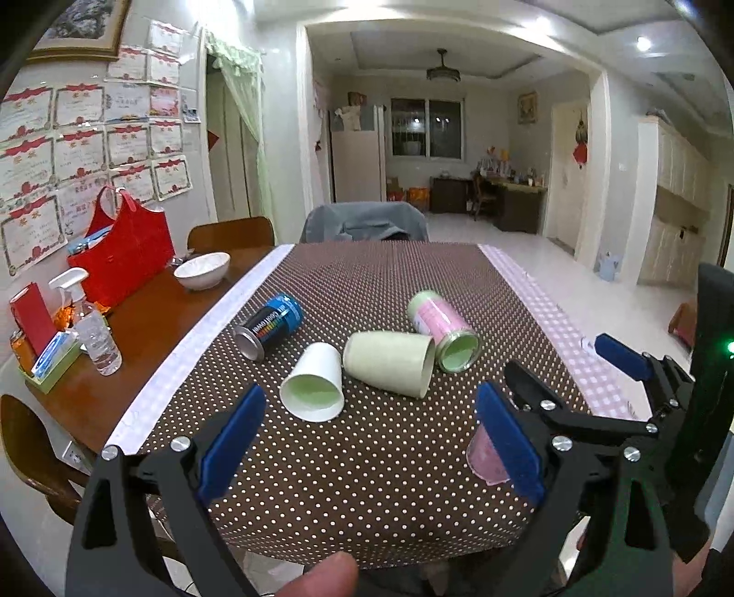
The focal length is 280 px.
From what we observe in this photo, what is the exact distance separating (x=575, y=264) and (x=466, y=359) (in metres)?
3.324

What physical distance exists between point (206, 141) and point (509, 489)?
194.9cm

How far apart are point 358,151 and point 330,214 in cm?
298.8

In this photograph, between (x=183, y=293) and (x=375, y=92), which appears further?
(x=375, y=92)

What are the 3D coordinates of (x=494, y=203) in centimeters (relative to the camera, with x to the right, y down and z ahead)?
(199.0, -165.9, 394.7)

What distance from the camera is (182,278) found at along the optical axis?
61.3 cm

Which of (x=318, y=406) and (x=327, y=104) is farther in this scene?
(x=327, y=104)

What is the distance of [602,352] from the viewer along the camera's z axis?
165 millimetres

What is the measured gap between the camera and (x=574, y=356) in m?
0.387

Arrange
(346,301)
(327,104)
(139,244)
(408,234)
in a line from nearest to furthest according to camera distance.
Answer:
(346,301) < (139,244) < (408,234) < (327,104)

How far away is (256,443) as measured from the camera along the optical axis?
0.938ft

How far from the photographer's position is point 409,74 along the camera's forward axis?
3.591 meters

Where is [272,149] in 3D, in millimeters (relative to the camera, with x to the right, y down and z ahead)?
(-854, -1408, 2106)

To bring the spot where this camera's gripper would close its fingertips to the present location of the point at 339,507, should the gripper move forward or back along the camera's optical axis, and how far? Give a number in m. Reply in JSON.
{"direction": "forward", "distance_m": 0.091}

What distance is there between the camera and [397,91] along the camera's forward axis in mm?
3933

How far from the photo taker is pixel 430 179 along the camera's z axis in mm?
4767

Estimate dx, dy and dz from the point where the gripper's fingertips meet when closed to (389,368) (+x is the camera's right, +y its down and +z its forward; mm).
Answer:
(24, 36, 194)

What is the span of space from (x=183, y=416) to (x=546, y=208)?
4.507m

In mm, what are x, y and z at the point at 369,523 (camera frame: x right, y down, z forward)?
(0, 200, 207)

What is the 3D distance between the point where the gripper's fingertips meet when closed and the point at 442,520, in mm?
192

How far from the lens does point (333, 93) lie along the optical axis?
3.364m

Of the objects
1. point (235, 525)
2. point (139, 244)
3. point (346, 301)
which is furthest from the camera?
point (139, 244)

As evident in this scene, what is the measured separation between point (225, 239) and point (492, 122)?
17.164 ft

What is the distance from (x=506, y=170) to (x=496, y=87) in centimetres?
168.5

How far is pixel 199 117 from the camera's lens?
1150mm

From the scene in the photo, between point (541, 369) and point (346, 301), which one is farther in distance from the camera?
point (346, 301)

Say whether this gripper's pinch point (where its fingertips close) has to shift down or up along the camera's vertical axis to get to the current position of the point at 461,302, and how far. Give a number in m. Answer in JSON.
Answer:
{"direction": "up", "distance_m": 0.047}
